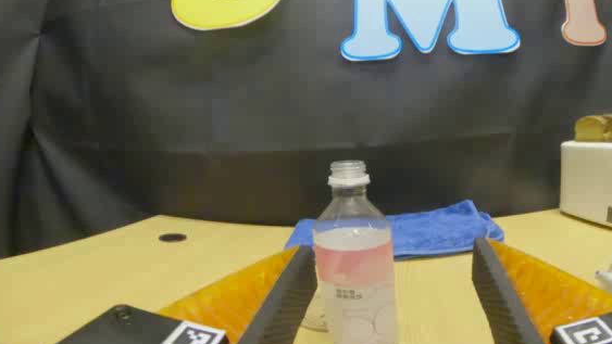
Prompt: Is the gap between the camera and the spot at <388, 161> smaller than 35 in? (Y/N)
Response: Y

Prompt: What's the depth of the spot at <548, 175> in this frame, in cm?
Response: Approximately 61.7 cm.

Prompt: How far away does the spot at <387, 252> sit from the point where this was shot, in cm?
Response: Depth: 25.6 cm.

